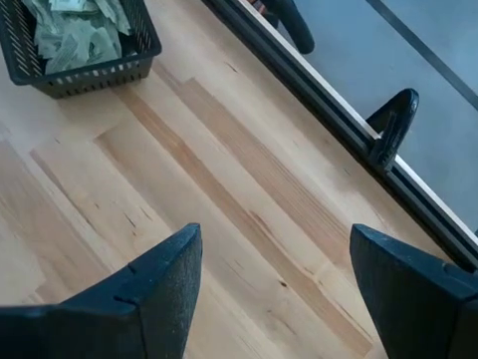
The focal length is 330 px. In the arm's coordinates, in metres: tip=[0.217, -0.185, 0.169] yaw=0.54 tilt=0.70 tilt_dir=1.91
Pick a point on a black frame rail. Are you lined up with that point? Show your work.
Black frame rail: at (369, 150)
Where the gripper would land, going straight down: (227, 268)
Error right in the image ≈ 0.139 m
Error up in the image ≈ 0.116 m
Image right, in the arm's axes = (cos(yaw), sin(yaw)) = (cos(0.54), sin(0.54)) = (0.858, 0.514)
Image up, in the arm's axes = (-sin(yaw), cos(yaw)) = (-0.514, 0.858)
Move = error right × image right + error up × image up = 0.139 × (0.858, 0.514) + 0.116 × (-0.514, 0.858) = (0.060, 0.171) m
New position = tip + move = (0.217, -0.185) + (0.060, 0.171) = (0.277, -0.014) m
Distance to move = √(0.060² + 0.171²) = 0.181 m
Lined up (within 0.02 m)? 0.181 ≥ 0.02, so no
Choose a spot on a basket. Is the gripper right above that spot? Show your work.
Basket: at (76, 81)
Where the gripper would land, going straight down: (227, 268)
Error right in the image ≈ -0.132 m
Error up in the image ≈ 0.142 m
Image right, in the arm's axes = (cos(yaw), sin(yaw)) = (cos(0.54), sin(0.54)) = (0.858, 0.514)
Image up, in the arm's axes = (-sin(yaw), cos(yaw)) = (-0.514, 0.858)
Move = error right × image right + error up × image up = -0.132 × (0.858, 0.514) + 0.142 × (-0.514, 0.858) = (-0.186, 0.054) m
New position = tip + move = (0.217, -0.185) + (-0.186, 0.054) = (0.031, -0.131) m
Distance to move = √((-0.186)² + 0.054²) = 0.194 m
Lined up (within 0.02 m)? 0.194 ≥ 0.02, so no
